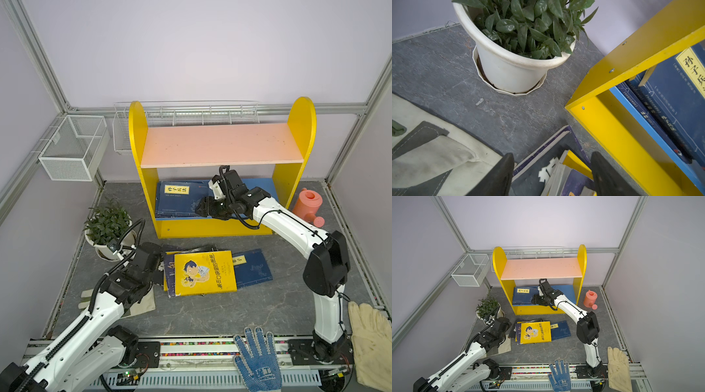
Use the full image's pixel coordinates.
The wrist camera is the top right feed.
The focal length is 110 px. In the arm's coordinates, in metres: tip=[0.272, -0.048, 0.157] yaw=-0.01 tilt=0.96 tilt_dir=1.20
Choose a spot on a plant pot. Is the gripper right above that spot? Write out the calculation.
Plant pot: pixel (510, 72)
Spot straight below the gripper: (514, 153)
Gap right in the picture ≈ -0.037 m
Gap up in the picture ≈ 0.108 m
Picture right, in the arm's axes = (cos(yaw), sin(yaw)) = (cos(-0.01), sin(-0.01)) = (1.000, -0.010)
Picture up, in the arm's axes = (-sin(yaw), cos(yaw)) = (0.010, 1.000)
Move = gap right × picture right + gap up × picture up = -0.037 × (1.000, -0.010) + 0.108 × (0.010, 1.000) = (-0.036, 0.108) m
Target = tip + move = (0.272, -0.048) + (-0.036, 0.108) = (0.236, 0.060) m
Distance to move = √((-0.036)² + 0.108²) = 0.114 m
Lined up (within 0.02 m)? 0.114 ≥ 0.02, so no
